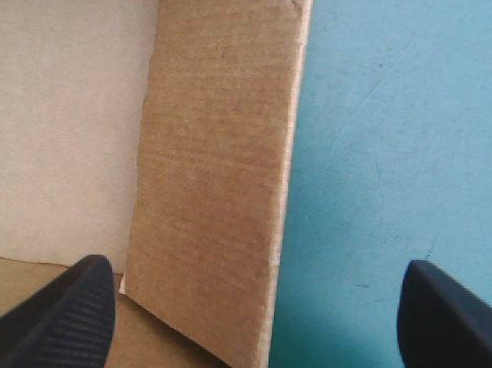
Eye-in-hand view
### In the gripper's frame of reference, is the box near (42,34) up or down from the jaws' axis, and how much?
up: 39 mm

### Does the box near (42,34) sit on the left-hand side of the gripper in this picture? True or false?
true

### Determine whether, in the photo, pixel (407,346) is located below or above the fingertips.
below

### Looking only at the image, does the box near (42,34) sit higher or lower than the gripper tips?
higher

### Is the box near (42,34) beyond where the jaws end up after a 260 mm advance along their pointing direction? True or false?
false

